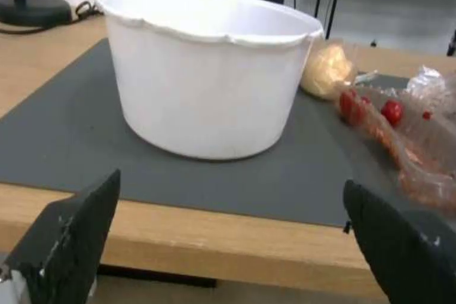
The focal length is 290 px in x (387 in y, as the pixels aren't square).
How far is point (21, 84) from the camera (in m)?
0.36
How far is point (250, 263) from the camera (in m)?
0.21
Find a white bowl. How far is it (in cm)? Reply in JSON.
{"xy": [209, 63], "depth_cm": 22.5}
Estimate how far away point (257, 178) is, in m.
0.27
